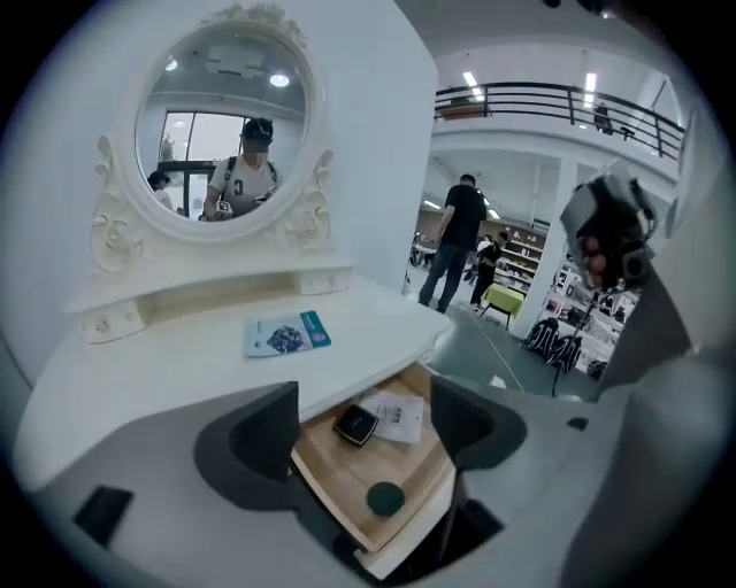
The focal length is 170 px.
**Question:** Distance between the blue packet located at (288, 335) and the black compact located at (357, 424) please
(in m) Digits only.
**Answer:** 0.205

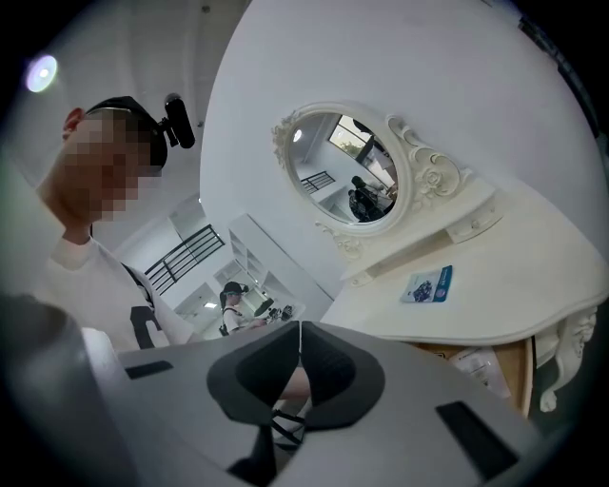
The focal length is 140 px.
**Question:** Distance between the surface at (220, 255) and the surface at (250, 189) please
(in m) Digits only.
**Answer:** 2.492

